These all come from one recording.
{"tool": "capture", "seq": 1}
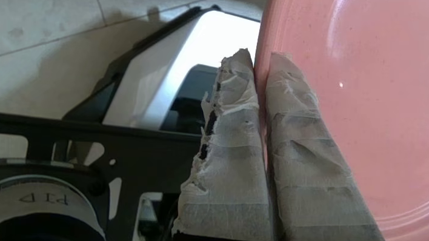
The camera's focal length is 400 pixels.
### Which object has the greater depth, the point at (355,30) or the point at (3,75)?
the point at (3,75)

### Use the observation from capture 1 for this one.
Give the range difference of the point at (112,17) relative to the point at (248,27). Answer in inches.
Around 5.7 in deeper.

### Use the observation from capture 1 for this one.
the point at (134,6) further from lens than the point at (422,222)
Yes

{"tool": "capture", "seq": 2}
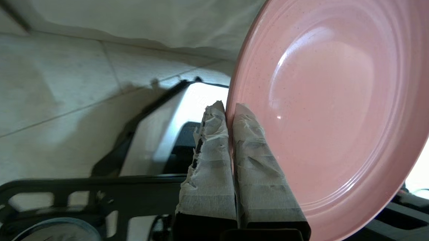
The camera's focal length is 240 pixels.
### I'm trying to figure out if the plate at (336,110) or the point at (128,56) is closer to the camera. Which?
the plate at (336,110)

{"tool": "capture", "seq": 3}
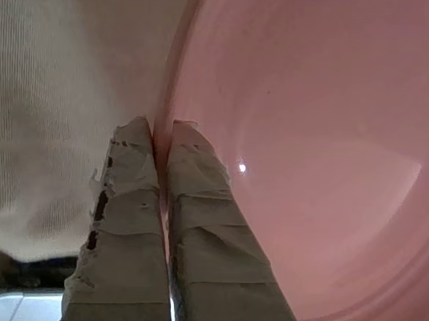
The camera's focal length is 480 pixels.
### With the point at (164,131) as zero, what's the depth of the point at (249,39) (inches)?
by 1.2 in

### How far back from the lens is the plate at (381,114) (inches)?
Around 8.2 in.

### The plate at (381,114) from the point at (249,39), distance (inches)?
Looks like 2.9 in.

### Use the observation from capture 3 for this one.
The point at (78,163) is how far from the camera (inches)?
Looks like 6.7 in.

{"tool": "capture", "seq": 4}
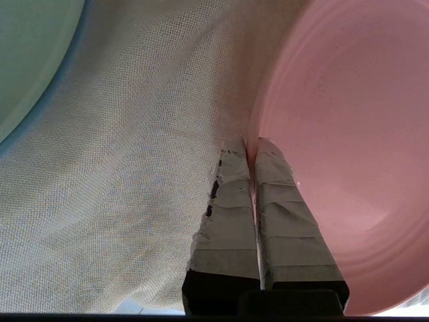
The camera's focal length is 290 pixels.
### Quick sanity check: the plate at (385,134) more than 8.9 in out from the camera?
No

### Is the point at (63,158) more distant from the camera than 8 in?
No

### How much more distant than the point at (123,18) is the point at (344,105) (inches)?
The point at (344,105) is 2.1 in farther back.

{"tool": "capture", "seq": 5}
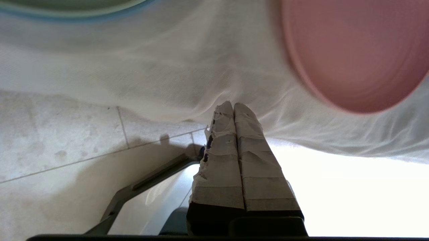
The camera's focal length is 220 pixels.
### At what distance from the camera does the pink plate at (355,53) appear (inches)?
8.6 in or so.

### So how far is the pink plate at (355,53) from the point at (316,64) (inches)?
Estimated: 2.1 in.

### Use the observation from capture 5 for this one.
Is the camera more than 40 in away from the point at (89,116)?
No

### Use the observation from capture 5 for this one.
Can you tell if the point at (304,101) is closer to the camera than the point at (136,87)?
No

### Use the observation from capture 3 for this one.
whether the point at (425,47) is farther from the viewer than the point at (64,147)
Yes

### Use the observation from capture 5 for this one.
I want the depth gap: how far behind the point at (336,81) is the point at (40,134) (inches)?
That's about 12.7 in.

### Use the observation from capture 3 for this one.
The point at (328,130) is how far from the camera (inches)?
It's roughly 7.7 in from the lens.

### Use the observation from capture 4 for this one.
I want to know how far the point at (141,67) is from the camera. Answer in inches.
I'd estimate 4.3 in.

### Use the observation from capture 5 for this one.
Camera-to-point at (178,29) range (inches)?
About 6.3 in.

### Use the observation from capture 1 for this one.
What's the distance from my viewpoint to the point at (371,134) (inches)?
The depth is 7.2 in.

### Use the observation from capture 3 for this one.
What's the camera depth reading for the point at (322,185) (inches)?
Maybe 8.0 in.

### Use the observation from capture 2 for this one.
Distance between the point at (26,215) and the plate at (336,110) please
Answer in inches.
Best guess: 11.9 in.

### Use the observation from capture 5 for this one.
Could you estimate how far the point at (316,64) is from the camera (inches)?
The depth is 7.9 in.

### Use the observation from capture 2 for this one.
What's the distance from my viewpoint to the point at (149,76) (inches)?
Somewhere near 28.3 in.

